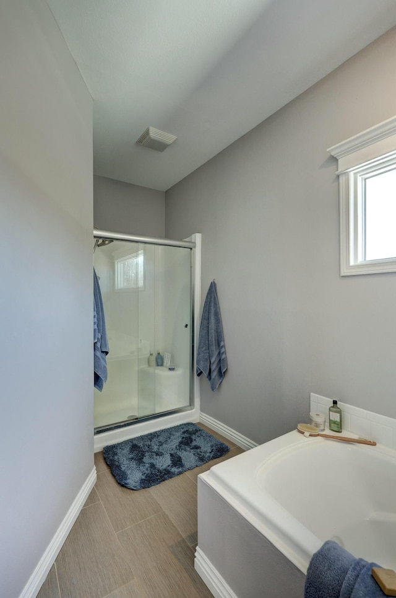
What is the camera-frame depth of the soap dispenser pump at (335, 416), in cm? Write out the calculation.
Edges: (334, 400), (335, 432)
Actual span across the view: about 18.2 cm
Apparent span = sqrt((335 - 334)^2 + (432 - 400)^2) = 32 px
Focal length: about 280 px
Distance = focal length * actual span / apparent span = 280 * 18.2 / 32 = 159.2 cm
